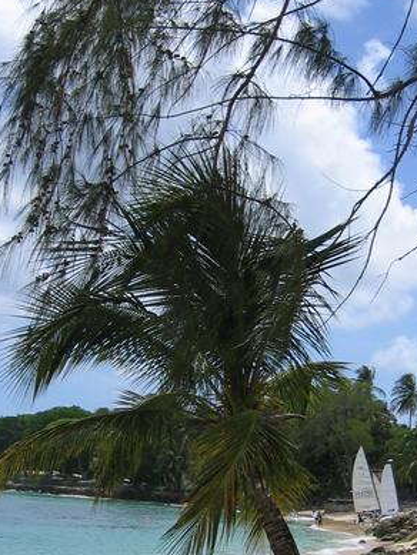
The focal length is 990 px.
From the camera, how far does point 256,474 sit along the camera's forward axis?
7266mm

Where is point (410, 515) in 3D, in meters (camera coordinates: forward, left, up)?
(42.50, -8.75, -10.31)

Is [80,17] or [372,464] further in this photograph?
[372,464]

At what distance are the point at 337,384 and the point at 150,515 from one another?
53.8 metres

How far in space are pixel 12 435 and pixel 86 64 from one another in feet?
87.2

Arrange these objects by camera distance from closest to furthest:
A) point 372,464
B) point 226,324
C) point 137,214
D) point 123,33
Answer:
point 123,33
point 137,214
point 226,324
point 372,464

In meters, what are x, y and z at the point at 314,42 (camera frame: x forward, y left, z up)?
(5.37, -0.56, 1.24)

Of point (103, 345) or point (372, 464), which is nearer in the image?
point (103, 345)

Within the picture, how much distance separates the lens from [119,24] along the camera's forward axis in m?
5.07

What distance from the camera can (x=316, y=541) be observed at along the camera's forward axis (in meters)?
43.8

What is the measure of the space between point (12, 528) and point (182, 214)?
140 feet

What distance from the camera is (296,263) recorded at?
4.39m

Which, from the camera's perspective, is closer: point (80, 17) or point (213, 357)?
point (80, 17)

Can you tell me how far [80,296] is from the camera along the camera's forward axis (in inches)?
276

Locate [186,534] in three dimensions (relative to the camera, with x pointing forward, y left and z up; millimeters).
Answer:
(7247, 164, -1902)

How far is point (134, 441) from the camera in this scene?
7.84 meters

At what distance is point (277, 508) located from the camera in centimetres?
778

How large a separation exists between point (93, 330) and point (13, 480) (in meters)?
2.38

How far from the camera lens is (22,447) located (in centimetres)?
776

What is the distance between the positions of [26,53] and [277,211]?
167cm

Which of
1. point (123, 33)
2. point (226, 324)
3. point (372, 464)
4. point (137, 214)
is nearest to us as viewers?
point (123, 33)

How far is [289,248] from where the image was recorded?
4.68m

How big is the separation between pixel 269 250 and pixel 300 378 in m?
1.81
